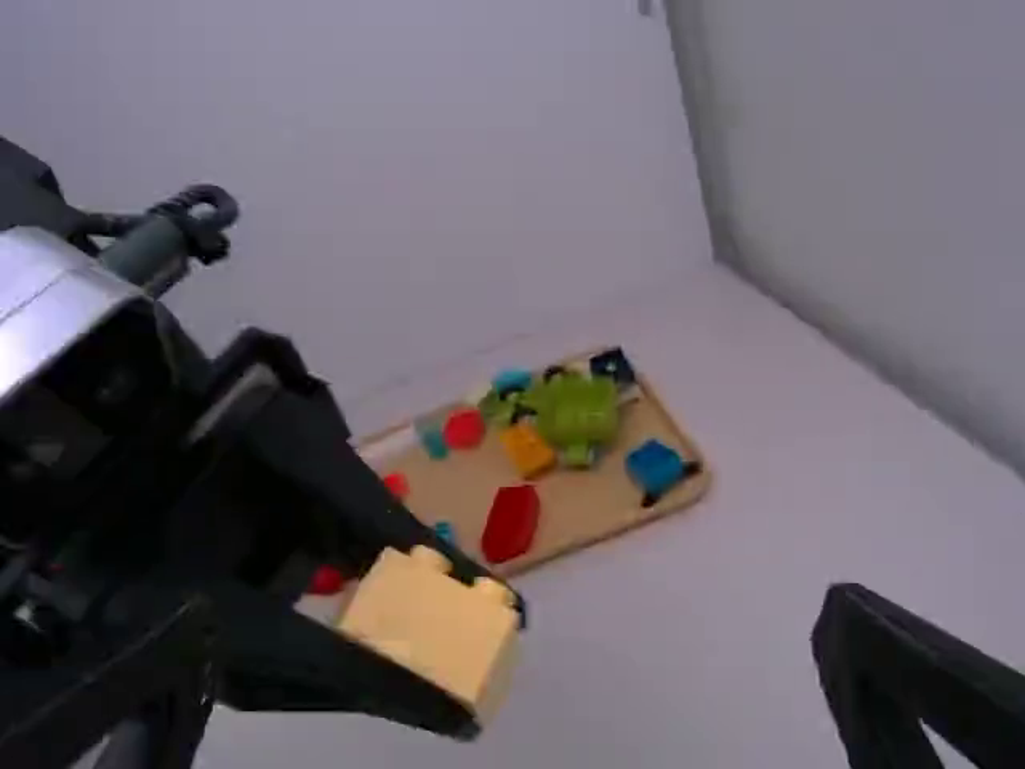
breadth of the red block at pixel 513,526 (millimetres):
39
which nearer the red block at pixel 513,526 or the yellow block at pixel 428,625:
yellow block
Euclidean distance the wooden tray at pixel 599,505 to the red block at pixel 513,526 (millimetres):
72
